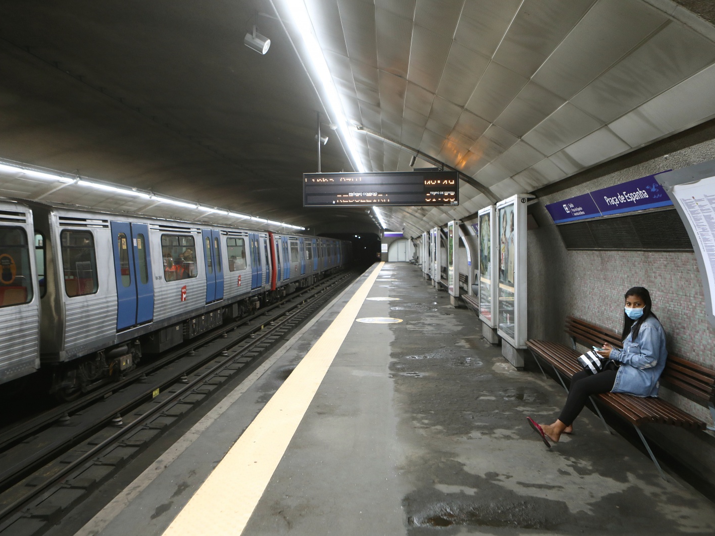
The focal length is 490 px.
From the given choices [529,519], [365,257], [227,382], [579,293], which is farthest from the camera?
[365,257]

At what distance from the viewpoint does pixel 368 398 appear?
511 cm

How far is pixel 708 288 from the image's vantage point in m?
3.19

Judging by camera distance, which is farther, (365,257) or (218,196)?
(365,257)

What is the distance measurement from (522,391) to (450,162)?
455cm

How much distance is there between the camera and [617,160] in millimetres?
4262

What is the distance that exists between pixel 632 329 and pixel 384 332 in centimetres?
553

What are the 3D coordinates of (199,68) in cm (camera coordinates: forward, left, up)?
(827, 266, 337)

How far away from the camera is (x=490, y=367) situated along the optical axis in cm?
642

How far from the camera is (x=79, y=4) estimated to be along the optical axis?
624 centimetres

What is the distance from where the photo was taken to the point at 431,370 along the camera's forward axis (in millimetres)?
6274

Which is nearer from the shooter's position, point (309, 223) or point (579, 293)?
point (579, 293)

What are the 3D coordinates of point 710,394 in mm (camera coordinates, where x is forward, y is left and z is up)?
(3181, -2319, -828)

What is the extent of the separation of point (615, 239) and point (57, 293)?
586cm

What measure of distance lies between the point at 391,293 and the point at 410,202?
8.33 metres

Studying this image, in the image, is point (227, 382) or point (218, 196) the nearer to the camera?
point (227, 382)

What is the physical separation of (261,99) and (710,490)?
8.99 m

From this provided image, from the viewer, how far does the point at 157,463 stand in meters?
3.84

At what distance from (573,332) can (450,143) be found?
3317mm

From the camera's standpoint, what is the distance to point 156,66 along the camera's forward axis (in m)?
8.31

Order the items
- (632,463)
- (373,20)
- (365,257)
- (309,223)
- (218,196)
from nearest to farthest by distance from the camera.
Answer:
(632,463), (373,20), (218,196), (309,223), (365,257)

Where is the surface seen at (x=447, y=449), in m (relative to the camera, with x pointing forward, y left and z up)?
(3.78, -0.70, -1.41)

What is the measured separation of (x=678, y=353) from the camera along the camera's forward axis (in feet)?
12.5
